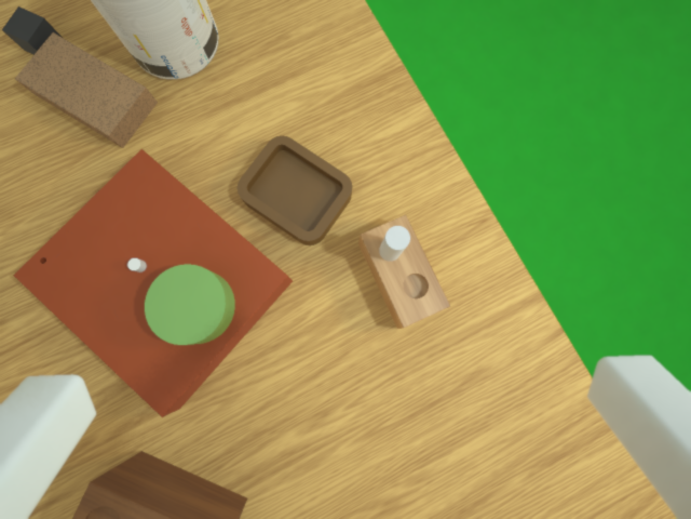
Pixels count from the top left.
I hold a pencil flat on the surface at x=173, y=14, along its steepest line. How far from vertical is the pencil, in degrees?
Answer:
Roughly 0 degrees.
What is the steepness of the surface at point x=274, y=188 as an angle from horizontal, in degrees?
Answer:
Roughly 0 degrees.
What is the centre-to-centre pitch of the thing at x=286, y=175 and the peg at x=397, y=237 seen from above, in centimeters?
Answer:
Roughly 9 cm.
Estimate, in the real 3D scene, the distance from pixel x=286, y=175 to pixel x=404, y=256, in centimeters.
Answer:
Roughly 12 cm.
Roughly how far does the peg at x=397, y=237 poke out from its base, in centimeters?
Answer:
Roughly 4 cm.
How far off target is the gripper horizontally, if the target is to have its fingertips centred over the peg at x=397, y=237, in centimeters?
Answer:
Roughly 8 cm.
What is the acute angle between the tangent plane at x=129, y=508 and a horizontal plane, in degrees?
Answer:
Roughly 1 degree.
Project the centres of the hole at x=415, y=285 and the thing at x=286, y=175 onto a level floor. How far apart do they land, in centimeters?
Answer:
Roughly 12 cm.
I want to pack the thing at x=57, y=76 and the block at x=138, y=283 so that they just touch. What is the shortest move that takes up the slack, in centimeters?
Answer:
Roughly 3 cm.
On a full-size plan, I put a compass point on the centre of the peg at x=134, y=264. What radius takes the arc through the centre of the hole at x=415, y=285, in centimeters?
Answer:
Roughly 19 cm.
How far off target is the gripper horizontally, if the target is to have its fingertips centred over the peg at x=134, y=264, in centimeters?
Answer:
Roughly 15 cm.
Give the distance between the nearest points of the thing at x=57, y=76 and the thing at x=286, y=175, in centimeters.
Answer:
Roughly 10 cm.
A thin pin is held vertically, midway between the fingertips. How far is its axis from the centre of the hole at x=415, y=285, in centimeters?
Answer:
Roughly 7 cm.
